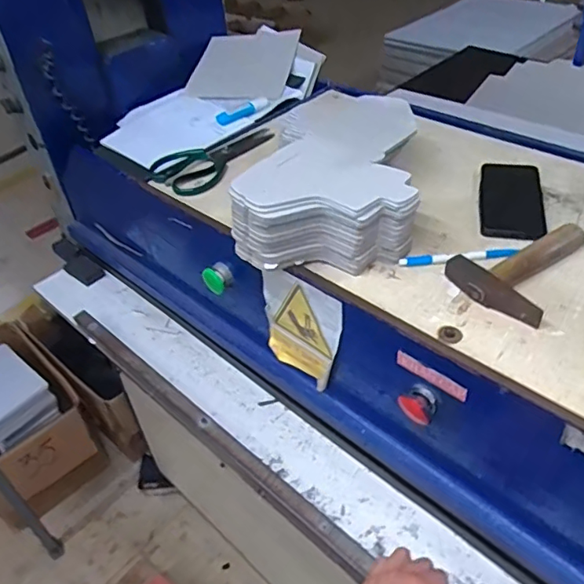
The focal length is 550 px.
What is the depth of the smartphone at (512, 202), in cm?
71.5
